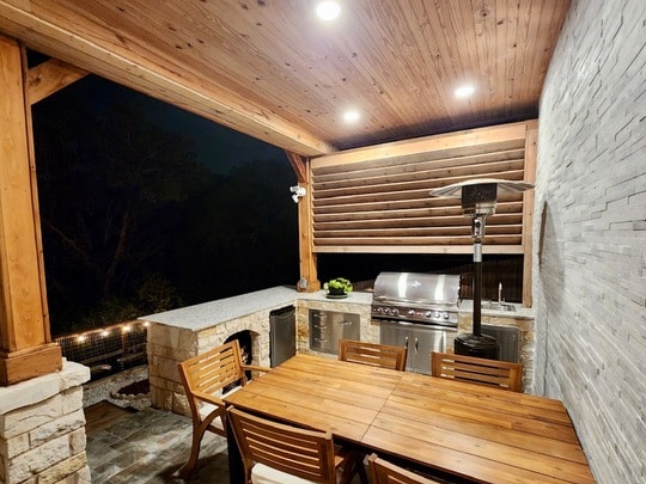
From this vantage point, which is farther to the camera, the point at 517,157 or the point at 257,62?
the point at 517,157

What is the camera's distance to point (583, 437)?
148cm

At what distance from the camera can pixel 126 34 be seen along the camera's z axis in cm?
234

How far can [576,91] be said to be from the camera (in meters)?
1.87

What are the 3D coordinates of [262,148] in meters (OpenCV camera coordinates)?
(-4.69, -7.20, 25.50)

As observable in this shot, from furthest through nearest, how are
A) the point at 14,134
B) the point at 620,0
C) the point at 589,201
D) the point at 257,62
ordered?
the point at 257,62, the point at 14,134, the point at 589,201, the point at 620,0

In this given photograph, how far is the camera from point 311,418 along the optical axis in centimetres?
175

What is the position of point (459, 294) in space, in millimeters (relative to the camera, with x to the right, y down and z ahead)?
(1916, 746, 4446)

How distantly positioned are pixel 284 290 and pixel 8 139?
406 cm

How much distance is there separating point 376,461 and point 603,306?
115 cm

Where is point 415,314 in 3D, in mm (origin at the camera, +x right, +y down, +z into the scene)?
(1194, 948, 4082)

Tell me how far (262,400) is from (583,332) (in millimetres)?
1822

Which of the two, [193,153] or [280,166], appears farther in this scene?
[280,166]

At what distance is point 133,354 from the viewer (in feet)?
17.2

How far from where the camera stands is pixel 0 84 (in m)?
1.99

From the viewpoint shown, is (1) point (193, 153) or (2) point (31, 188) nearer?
(2) point (31, 188)

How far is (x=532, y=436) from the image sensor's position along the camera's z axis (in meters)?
1.56

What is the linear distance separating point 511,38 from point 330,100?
5.55 ft

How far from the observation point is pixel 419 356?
404 centimetres

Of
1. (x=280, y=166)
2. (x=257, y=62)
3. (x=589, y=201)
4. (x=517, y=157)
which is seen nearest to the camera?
(x=589, y=201)

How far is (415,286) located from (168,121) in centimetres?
2350

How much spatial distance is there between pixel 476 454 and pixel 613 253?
104cm

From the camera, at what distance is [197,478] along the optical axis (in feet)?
7.95
